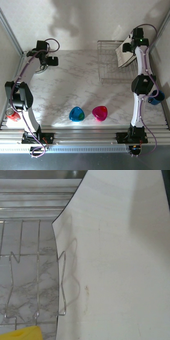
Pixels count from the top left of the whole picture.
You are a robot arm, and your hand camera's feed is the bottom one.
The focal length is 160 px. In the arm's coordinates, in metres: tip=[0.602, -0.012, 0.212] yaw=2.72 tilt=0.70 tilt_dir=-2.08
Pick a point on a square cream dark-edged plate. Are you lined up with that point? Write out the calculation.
Square cream dark-edged plate: pixel (116, 274)
Going straight down, the gripper lands at: (100, 328)
Offset right in the picture ≈ 0.011 m
Offset up in the picture ≈ 0.043 m
Picture right, in the arm's axes = (cos(yaw), sin(yaw)) = (cos(2.72), sin(2.72)) = (-0.912, 0.409)
Picture up, in the arm's axes = (-sin(yaw), cos(yaw)) = (-0.409, -0.912)
Move = offset right × picture right + offset up × picture up = 0.011 × (-0.912, 0.409) + 0.043 × (-0.409, -0.912) = (-0.028, -0.035) m
New position = tip + move = (0.602, -0.012) + (-0.028, -0.035) = (0.574, -0.047) m
Length of the move = √((-0.028)² + (-0.035)²) = 0.045 m
Lined up (within 0.02 m)? 0.045 ≥ 0.02, so no
